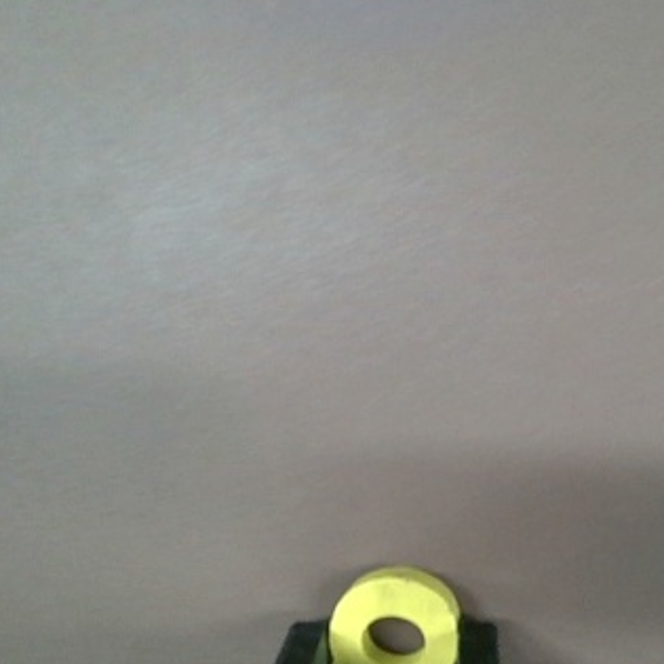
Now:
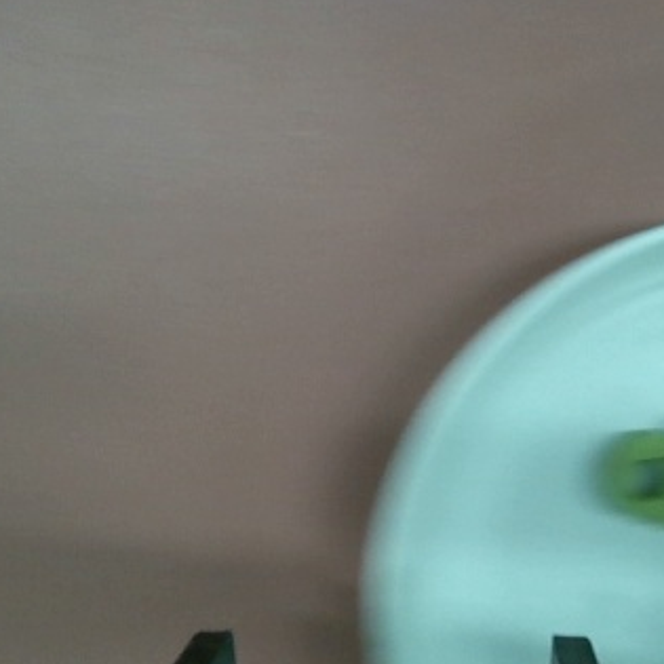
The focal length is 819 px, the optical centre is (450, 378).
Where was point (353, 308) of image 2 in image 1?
out of view
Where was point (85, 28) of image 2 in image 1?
[522, 159]
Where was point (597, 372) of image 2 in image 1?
out of view
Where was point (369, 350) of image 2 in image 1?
out of view
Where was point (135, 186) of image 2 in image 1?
[593, 361]
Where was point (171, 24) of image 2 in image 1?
[637, 145]
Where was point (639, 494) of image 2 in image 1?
out of view
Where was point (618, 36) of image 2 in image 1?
out of view
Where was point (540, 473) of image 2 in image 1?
out of view
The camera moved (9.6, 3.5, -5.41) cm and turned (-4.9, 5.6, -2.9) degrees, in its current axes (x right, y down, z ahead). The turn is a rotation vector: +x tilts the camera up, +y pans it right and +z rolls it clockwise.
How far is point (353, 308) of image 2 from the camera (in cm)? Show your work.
Same point in image 1: out of view, so can't triangulate
Depth: about 22.0 cm
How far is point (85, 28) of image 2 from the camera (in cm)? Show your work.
Same point in image 1: (522, 159)
Lens distortion: small
Corrected for the turn = (522, 159) rotated by (4.9, -5.6, 2.9) degrees = (456, 85)
Parallax in x = 456 - 85 = 371 px
Pixels from centre = 456 - 450 = 6 px
Depth = (focal length * move right - pixels from centre * move ahead) / parallax = (819 * 9.6 - 6 * (-5.41)) / 371 = (7862.4 - (-32.46)) / 371 = 7894.86 / 371 = 21.3 cm
